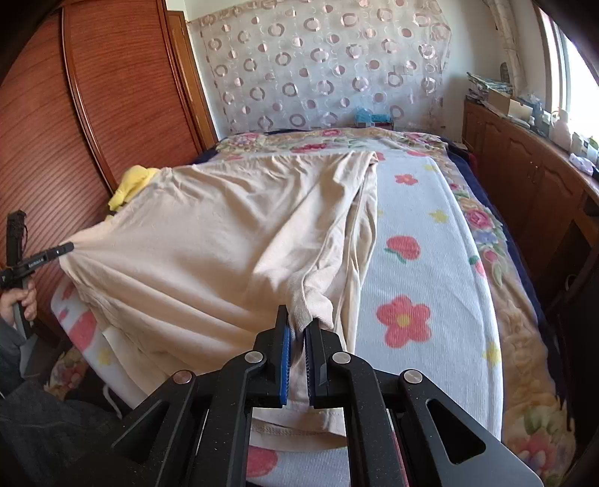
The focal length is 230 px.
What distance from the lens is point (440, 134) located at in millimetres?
1610

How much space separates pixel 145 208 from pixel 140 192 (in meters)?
0.094

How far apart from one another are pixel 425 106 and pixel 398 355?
217.8 centimetres

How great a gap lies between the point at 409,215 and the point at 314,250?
11.1cm

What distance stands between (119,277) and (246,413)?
0.209 meters

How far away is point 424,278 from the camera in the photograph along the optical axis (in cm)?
15.9

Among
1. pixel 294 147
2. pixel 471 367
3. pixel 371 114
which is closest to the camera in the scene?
pixel 471 367

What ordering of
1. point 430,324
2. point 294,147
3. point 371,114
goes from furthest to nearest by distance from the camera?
point 371,114 → point 294,147 → point 430,324

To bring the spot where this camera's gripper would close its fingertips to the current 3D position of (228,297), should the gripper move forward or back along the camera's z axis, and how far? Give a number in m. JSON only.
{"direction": "forward", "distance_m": 0.041}

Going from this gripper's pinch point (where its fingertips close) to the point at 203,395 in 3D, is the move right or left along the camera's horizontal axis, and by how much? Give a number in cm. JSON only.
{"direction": "left", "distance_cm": 3.2}

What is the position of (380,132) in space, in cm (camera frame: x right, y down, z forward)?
(51.6, -76.3, 123.9)

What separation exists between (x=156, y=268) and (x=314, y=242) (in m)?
0.159

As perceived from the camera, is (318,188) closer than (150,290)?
No

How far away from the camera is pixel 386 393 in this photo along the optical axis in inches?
2.48

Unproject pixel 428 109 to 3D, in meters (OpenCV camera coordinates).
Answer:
(1.134, -1.263, 1.490)

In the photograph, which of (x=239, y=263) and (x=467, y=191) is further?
(x=467, y=191)

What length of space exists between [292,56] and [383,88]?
0.828 metres

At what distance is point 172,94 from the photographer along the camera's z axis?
96.4cm

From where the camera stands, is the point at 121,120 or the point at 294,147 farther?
the point at 294,147

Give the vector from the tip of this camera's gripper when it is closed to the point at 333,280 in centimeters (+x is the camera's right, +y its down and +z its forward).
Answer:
(2.4, -1.9, 3.3)

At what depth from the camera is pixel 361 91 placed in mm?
1580

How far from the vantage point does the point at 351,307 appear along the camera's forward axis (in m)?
0.147

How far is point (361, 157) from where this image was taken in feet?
0.941

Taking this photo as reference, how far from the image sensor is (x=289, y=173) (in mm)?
293

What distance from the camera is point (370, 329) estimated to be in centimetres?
14.1

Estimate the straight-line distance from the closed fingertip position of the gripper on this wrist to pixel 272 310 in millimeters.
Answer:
24

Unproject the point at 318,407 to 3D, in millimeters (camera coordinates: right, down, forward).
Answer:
(7, 50, 64)
